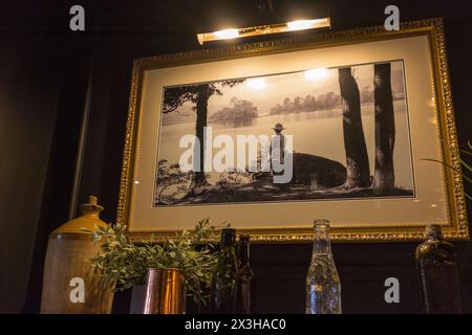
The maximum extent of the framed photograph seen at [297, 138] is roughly 2.9 ft.
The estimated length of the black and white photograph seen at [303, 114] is 2.2 ft.
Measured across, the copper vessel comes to 0.3 ft.
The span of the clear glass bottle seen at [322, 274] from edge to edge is 0.2 ft.
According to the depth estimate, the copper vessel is 4.8 ft from the camera.
